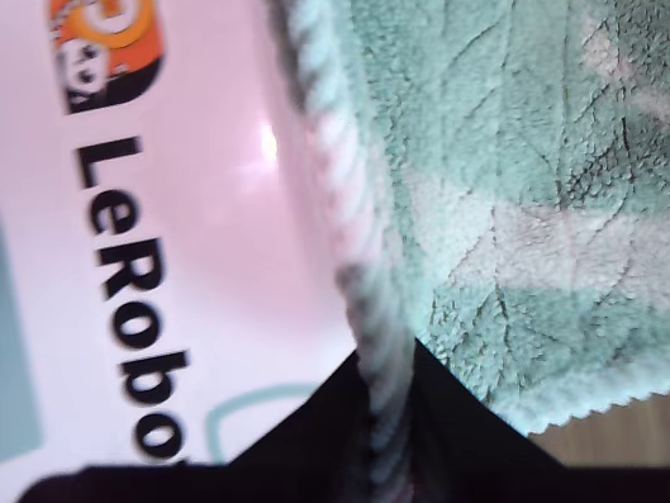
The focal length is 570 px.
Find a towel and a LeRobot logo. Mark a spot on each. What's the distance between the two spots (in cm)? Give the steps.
Towel: at (564, 84), depth ≈ 16.5 cm
LeRobot logo: at (104, 29), depth ≈ 18.4 cm
Difference across the image ≈ 14.2 cm
Depth difference = 18.4 - 16.5 = 1.9 cm
Total distance = √(difference across the image² + depth difference²) = √(14.2² + 1.9²) = 14.3 cm
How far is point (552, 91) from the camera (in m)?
0.164
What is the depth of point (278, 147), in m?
0.182
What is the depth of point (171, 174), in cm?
18.4
